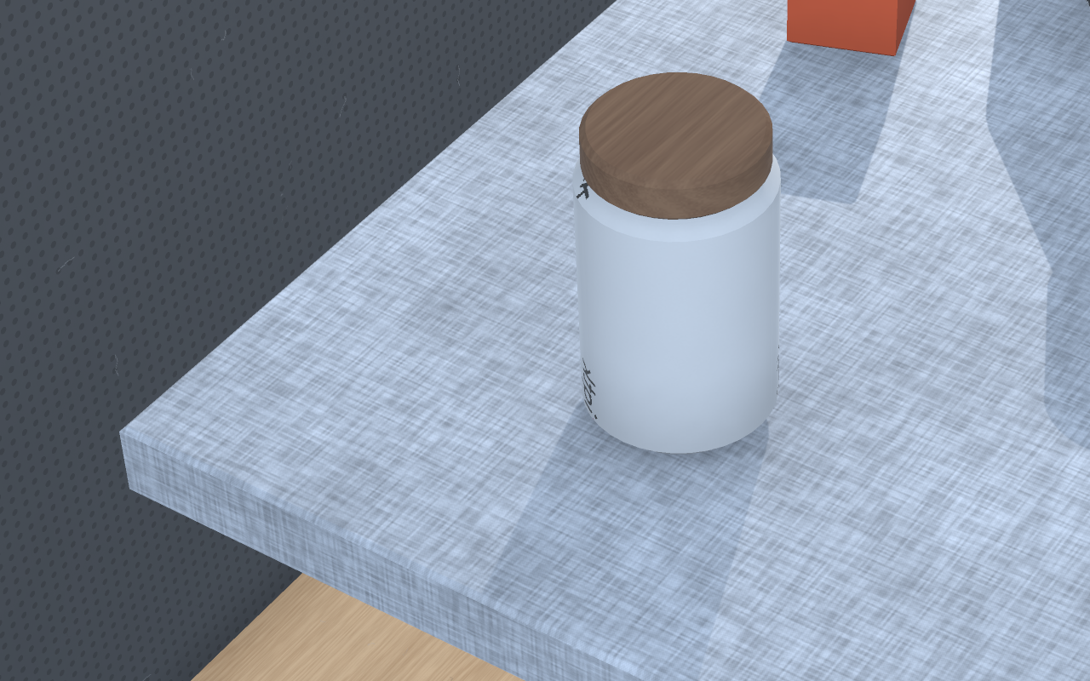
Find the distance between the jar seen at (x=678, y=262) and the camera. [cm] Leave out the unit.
91.8
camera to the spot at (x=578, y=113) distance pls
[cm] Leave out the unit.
112.1
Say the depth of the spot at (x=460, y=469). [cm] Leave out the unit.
97.7
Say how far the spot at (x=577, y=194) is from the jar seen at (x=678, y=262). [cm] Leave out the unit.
3.9
